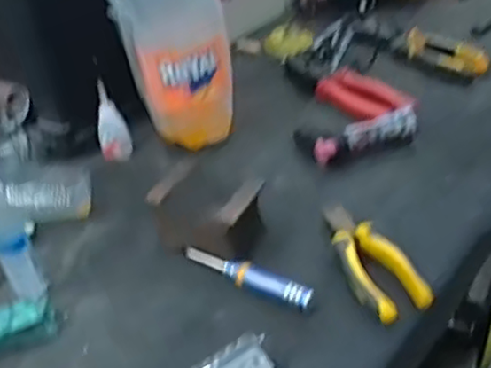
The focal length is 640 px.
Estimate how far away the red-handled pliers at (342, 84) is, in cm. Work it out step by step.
Edges: (288, 57), (412, 105)
True size parallel to the image plane: about 16.8 cm
Size in pixels = sqrt((412 - 288)^2 + (105 - 57)^2) = 133 px
Distance = focal length * true size / size in pixels = 640 * 16.8 / 133 = 80.8 cm
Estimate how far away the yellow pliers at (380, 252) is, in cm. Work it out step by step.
Edges: (338, 204), (420, 310)
True size parallel to the image plane: about 12.1 cm
Size in pixels = sqrt((420 - 338)^2 + (310 - 204)^2) = 134 px
Distance = focal length * true size / size in pixels = 640 * 12.1 / 134 = 57.8 cm
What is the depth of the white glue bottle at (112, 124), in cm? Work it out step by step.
Edges: (100, 78), (121, 161)
True size parallel to the image plane: about 9.7 cm
Size in pixels = sqrt((121 - 100)^2 + (161 - 78)^2) = 86 px
Distance = focal length * true size / size in pixels = 640 * 9.7 / 86 = 72.2 cm
